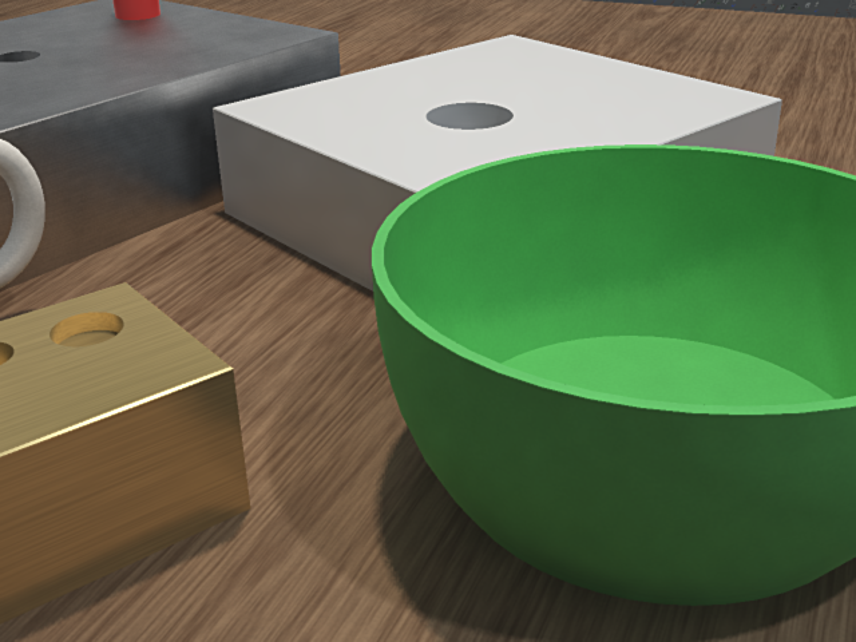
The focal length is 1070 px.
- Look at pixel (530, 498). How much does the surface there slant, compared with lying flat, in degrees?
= 76
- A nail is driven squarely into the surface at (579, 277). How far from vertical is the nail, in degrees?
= 71
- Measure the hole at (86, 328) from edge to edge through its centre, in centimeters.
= 1.9
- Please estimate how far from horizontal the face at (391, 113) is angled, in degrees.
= 0
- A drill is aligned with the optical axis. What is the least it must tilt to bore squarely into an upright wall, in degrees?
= 29
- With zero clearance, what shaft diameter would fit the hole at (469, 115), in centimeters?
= 3.4
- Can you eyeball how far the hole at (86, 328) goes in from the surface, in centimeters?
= 0.5
